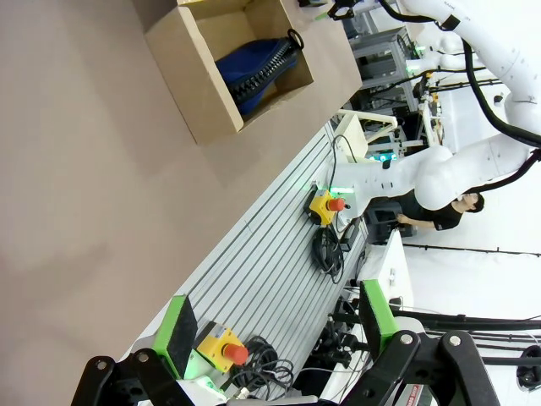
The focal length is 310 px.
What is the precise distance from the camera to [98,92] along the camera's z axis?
1.016 ft

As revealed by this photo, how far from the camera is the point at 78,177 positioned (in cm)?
29.6

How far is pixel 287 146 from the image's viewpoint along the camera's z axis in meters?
0.603

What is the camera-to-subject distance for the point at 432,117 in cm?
237.9

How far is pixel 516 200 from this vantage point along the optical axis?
7.956 ft

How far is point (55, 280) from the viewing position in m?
0.270

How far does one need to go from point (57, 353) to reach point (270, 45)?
1.722 ft

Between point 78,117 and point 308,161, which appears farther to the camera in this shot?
point 308,161

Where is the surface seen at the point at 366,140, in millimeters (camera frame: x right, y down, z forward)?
(468, -328, 1435)

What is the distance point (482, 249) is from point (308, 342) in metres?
2.628

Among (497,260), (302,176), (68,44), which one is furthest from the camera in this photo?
(497,260)

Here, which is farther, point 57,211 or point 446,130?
point 446,130

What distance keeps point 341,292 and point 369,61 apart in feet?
6.580

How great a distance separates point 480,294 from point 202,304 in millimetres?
2702

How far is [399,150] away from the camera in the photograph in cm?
262.5

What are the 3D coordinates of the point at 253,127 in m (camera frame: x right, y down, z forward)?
(-0.031, -0.141, 0.525)

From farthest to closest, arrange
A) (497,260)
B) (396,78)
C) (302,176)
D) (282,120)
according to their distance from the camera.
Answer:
(497,260) → (396,78) → (302,176) → (282,120)

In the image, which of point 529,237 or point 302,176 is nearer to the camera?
point 302,176

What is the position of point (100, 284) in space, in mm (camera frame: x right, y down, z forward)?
(-200, 90, 313)

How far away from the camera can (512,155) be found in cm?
56.1

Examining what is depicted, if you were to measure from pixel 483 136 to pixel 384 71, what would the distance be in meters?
0.987

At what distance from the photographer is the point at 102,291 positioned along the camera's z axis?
1.034 ft

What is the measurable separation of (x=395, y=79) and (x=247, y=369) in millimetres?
2294
